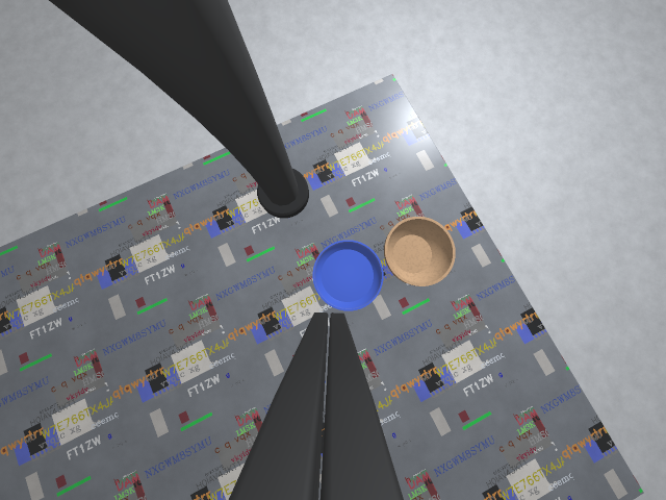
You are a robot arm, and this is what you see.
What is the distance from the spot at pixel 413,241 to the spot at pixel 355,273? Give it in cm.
12

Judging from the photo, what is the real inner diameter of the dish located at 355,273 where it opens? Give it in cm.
11

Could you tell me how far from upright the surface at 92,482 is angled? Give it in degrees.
90

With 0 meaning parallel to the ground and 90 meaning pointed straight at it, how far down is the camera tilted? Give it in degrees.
81

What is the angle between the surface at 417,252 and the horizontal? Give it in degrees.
0

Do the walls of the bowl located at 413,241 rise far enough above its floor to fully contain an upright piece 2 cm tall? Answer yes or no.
Yes

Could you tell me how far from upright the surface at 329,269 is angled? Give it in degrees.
90

